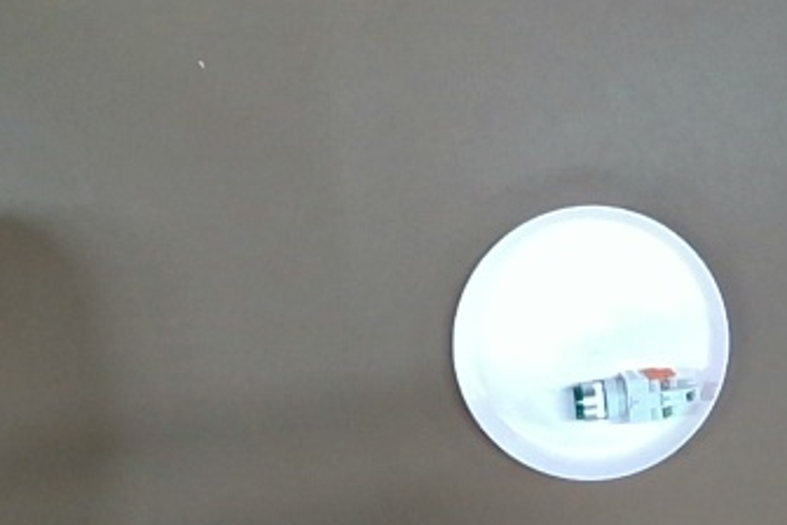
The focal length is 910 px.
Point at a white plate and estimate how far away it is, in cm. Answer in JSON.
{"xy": [593, 289], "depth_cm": 61.7}
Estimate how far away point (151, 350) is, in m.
0.624
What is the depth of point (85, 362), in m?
0.625
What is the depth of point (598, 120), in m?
0.610
